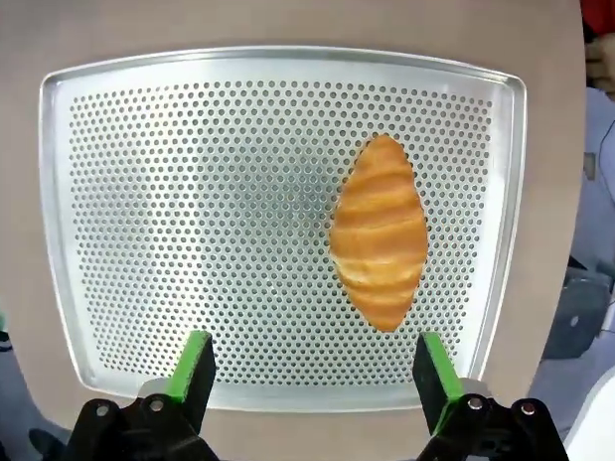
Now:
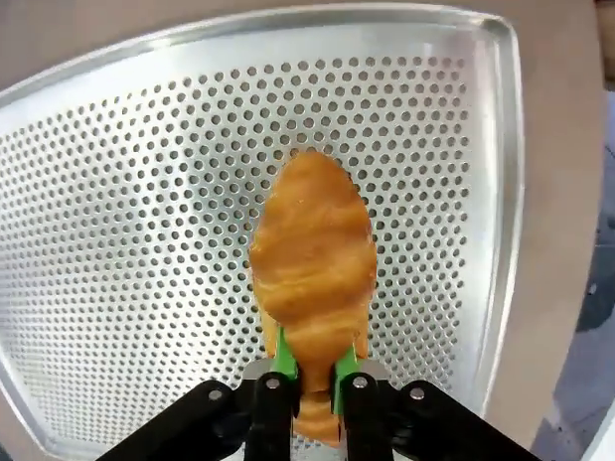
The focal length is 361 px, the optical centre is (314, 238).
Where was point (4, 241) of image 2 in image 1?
[114, 175]
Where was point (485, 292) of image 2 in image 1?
[488, 265]
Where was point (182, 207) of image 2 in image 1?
[290, 169]
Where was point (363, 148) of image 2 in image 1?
[419, 149]
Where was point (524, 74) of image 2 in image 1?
[528, 115]
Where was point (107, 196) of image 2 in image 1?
[232, 151]
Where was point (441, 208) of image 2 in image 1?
[464, 198]
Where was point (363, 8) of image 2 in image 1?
[433, 58]
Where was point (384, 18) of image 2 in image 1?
[445, 67]
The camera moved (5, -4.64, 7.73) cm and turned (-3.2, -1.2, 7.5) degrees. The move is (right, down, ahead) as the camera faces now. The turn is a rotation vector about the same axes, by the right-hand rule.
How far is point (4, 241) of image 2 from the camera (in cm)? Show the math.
In image 1: (114, 175)
Lens distortion: too large to triangulate
Depth by eye ≈ 18.0 cm
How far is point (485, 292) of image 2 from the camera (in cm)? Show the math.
In image 1: (488, 265)
Lens distortion: too large to triangulate
Depth by eye ≈ 20.6 cm
